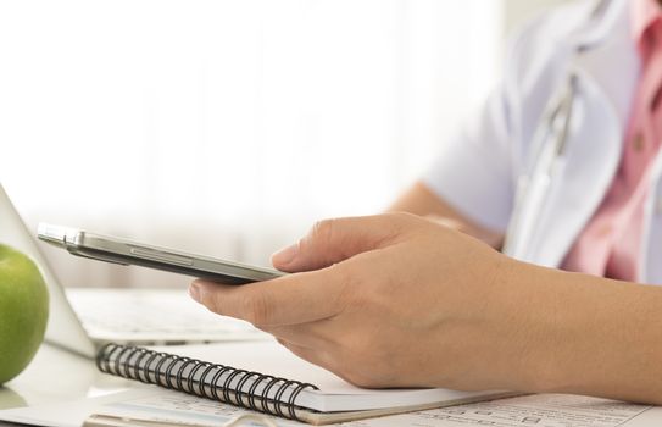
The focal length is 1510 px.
Point <68, 339> is at a depth of 852 mm.
The distance of the smartphone at <151, 255> from point <505, 270> is about 174 mm.
Relative to the camera, the smartphone sits at a depth of 694 mm.
From where the picture was taken, point <462, 266> is about 724 mm away.
The vector from point <462, 266> to point <656, 340> has a length of 113 mm.
In this image, the depth of point <505, 270> is roughly 737 mm.
Along the camera's viewing axis, point <656, 340> is 758 mm out.
